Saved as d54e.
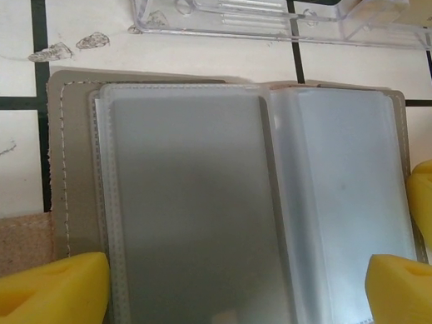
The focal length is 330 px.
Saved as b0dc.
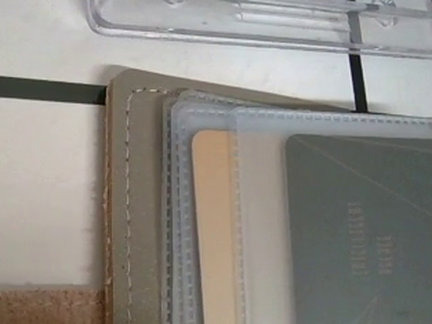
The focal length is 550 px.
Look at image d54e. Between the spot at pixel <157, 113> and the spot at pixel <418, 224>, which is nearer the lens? Between the spot at pixel <418, 224> and the spot at pixel <157, 113>, the one that comes first in depth is the spot at pixel <157, 113>.
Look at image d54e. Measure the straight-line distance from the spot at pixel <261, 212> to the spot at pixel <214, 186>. The straight-line distance between the spot at pixel <261, 212> and the spot at pixel <214, 186> is 0.020 metres.
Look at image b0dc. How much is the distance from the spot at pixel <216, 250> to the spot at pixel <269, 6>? The distance of the spot at pixel <216, 250> from the spot at pixel <269, 6> is about 0.062 metres.
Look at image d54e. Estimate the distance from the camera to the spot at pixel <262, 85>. The spot at pixel <262, 85> lies at roughly 0.133 metres from the camera.
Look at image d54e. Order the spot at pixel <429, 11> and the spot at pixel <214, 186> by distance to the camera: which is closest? Of the spot at pixel <429, 11> and the spot at pixel <214, 186>, the camera is closer to the spot at pixel <214, 186>.
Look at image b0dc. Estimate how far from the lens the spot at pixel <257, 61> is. The spot at pixel <257, 61> sits 0.126 metres from the camera.
